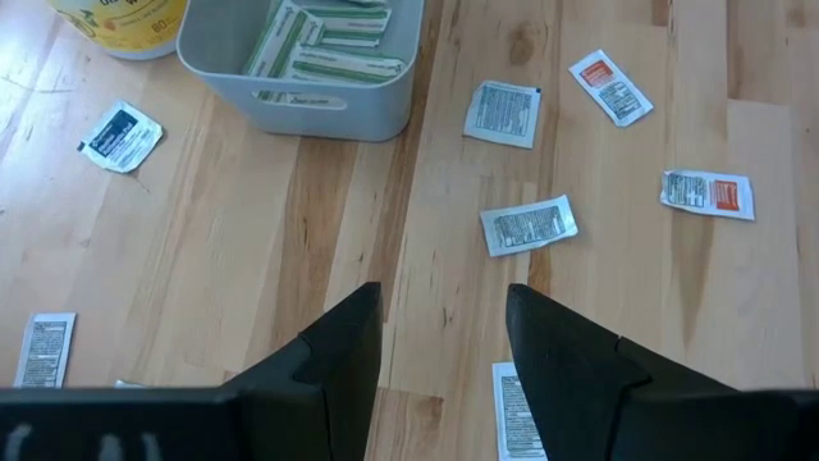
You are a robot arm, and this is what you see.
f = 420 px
> What's the overall length of the small white packet @ (598, 74)? (Unit: millimeters) Leave out the unit.
63
